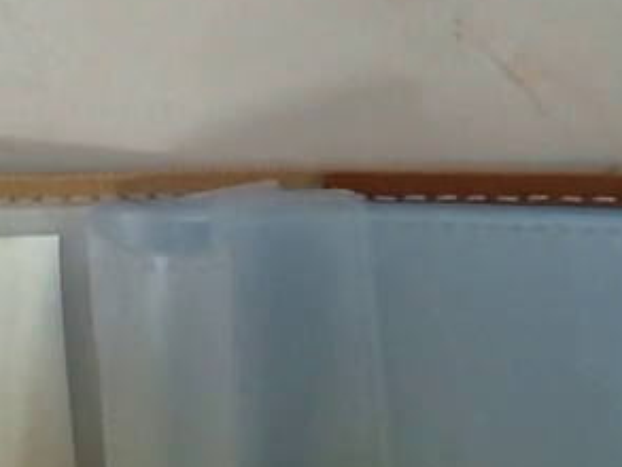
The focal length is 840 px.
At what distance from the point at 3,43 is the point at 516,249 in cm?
6.0

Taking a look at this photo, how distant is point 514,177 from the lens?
90 millimetres

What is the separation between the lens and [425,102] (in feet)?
0.298

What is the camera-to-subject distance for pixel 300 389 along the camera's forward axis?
86 mm

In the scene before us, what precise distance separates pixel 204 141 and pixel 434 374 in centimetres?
3.5

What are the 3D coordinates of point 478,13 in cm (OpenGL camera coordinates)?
(1.7, 2.2, -8.9)

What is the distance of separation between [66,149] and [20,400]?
2.9 cm

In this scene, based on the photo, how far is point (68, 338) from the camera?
9.1 cm

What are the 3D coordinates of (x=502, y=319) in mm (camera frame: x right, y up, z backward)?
(20, -9, -90)

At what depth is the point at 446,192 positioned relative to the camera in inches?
3.55

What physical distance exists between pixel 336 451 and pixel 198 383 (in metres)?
0.020

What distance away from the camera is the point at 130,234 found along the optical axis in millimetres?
82

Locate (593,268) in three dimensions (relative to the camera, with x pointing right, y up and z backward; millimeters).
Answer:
(28, -4, -89)

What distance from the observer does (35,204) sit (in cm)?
9.1

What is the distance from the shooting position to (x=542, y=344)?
91 mm

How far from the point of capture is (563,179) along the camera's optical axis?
90 millimetres

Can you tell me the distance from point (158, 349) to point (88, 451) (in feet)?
0.078
